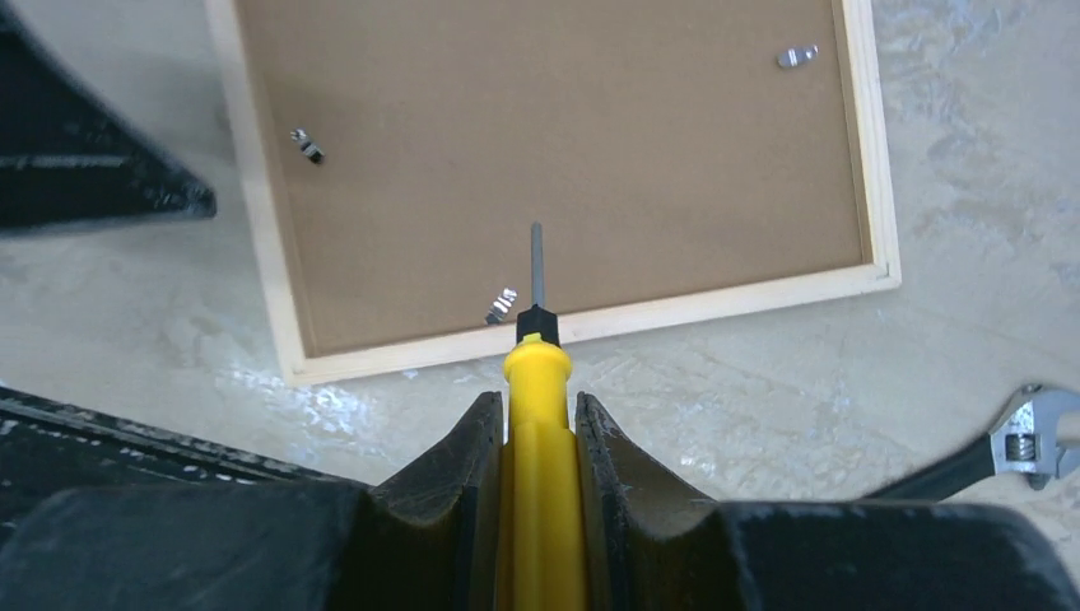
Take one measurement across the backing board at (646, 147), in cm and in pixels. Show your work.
Real span ≈ 34.7 cm
Endpoints: (243, 194), (883, 121)
Span in pixels = √((883 − 243)² + (194 − 121)²) = 644 px
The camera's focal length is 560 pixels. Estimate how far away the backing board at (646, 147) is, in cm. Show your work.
Depth = focal length × real span / span in pixels = 560 × 34.7 / 644 = 30.2 cm
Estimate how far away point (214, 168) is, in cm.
30.6
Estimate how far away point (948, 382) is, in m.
0.314
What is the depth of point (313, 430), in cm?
32.0
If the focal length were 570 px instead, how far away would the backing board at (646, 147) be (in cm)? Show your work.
Depth = focal length × real span / span in pixels = 570 × 34.7 / 644 = 30.7 cm
